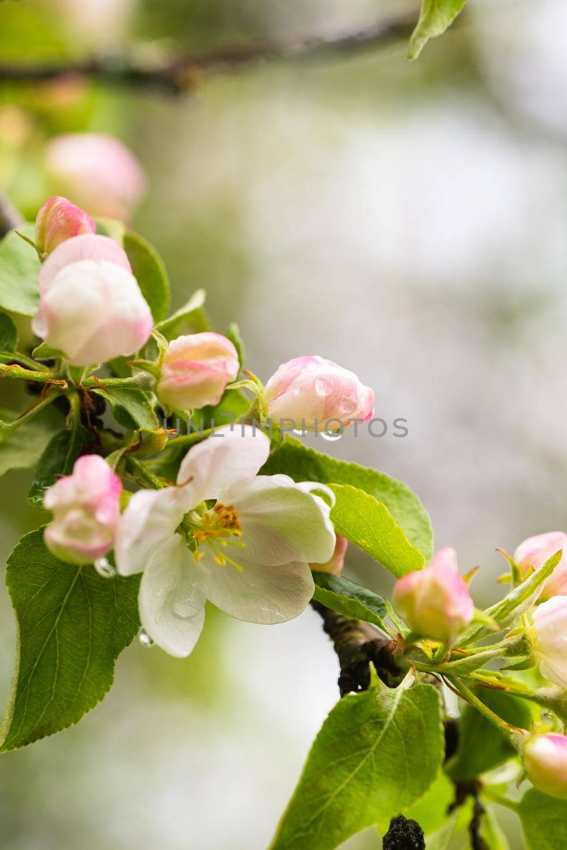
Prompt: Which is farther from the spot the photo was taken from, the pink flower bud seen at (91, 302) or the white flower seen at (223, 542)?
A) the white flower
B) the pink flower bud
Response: A

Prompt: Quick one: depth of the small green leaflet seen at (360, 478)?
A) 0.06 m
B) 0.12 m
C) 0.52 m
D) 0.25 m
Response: D

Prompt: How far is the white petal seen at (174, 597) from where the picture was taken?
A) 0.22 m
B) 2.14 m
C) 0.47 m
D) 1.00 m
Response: A

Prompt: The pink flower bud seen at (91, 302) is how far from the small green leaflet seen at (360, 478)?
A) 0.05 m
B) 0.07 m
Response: B

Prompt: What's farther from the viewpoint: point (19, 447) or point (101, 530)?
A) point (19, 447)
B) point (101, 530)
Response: A

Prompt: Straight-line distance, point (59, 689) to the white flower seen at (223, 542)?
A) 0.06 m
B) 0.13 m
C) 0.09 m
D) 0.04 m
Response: D

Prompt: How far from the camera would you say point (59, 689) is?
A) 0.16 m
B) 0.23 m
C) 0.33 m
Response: B

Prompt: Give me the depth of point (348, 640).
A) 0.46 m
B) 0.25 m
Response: B

